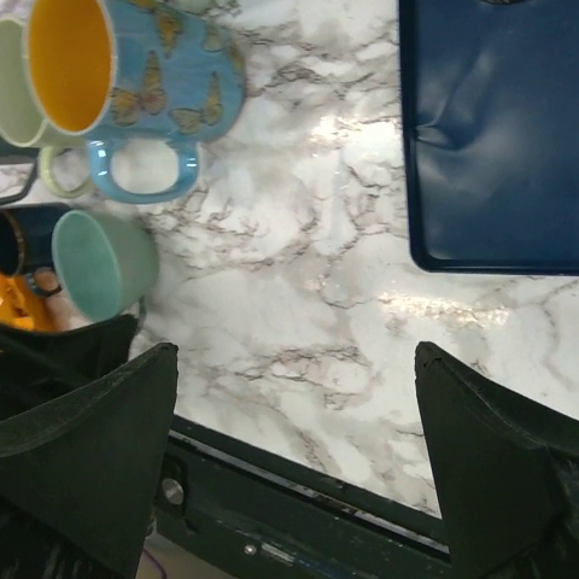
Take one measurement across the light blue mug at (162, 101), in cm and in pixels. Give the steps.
Actual size: about 13.1 cm
Opposite edges: (37, 101), (243, 101)
Size in pixels = 243 - 37 = 206 px
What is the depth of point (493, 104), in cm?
26.2
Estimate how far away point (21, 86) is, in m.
0.377
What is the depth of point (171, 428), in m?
0.482
